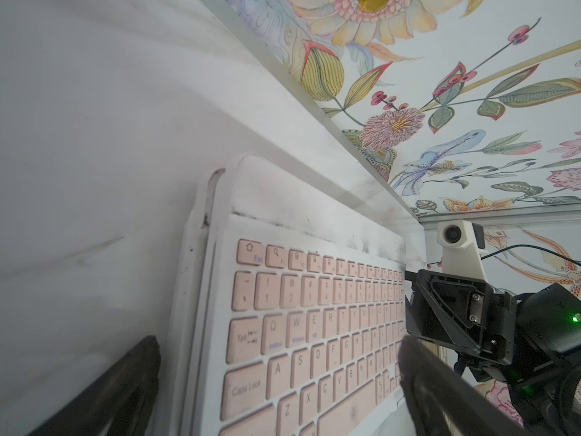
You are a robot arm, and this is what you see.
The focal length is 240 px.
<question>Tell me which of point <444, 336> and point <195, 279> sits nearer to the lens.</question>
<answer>point <195, 279></answer>
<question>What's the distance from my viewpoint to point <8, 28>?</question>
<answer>approx. 0.07 m</answer>
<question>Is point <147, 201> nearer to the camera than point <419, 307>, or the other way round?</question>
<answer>point <147, 201></answer>
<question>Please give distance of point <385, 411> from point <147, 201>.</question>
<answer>approx. 0.23 m</answer>
